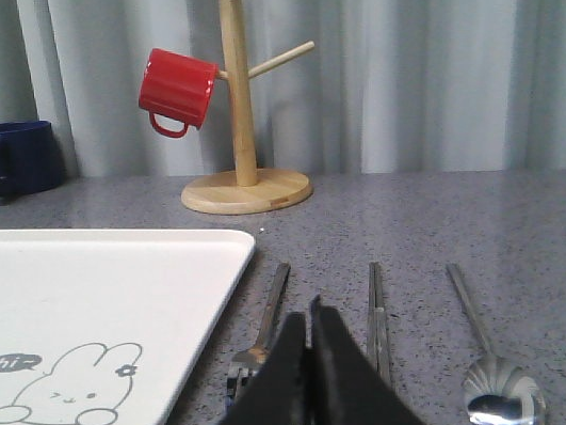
Point (76, 46) sits 67.4 centimeters from the camera.
Point (491, 185) sits 58.9 centimeters from the camera.
Point (455, 183) sits 60.6 centimeters from the camera.
Point (424, 140) sits 65.8 centimeters from the camera.
Point (390, 121) sits 64.2 centimeters from the camera.
Point (319, 292) sits 37.6 centimeters from the camera.
